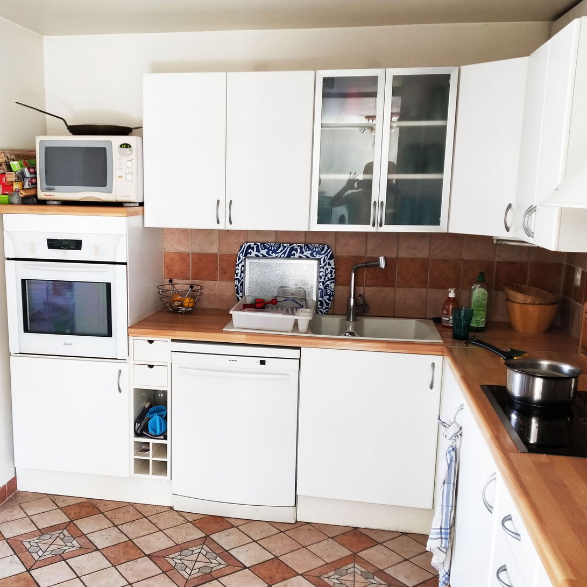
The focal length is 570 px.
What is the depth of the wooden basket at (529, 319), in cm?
271.2
